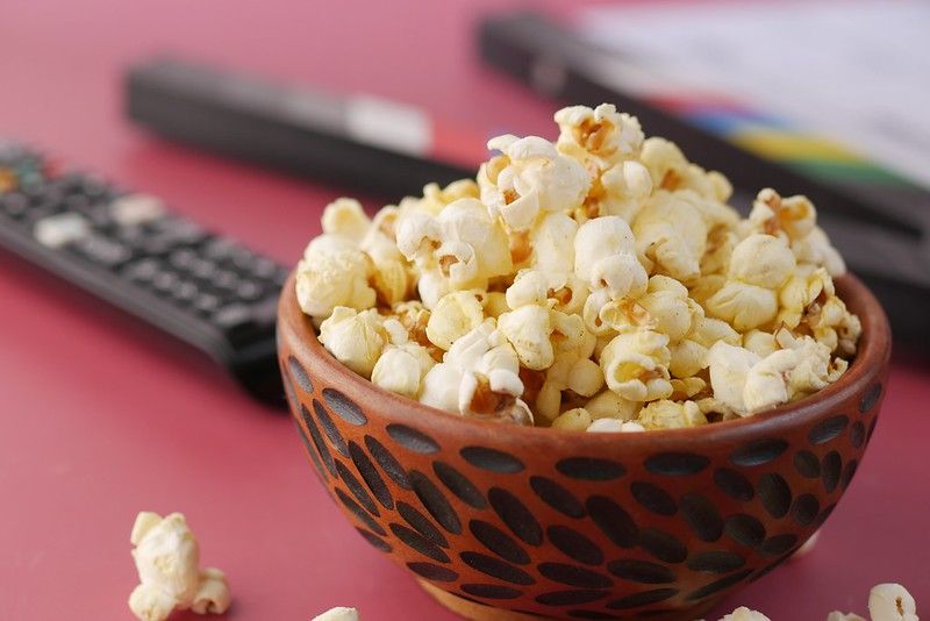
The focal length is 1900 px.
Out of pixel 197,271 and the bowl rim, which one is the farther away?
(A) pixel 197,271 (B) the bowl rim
A
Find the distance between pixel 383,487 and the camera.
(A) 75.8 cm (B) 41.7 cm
B
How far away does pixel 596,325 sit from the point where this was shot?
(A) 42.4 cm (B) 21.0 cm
A
